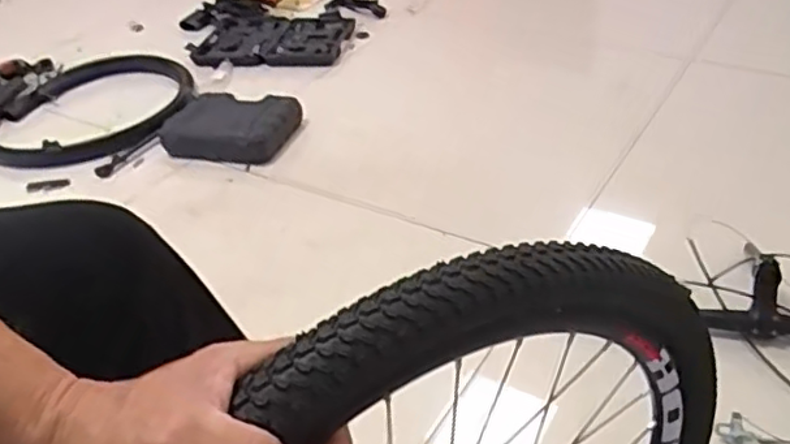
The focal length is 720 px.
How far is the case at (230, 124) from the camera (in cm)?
153.8
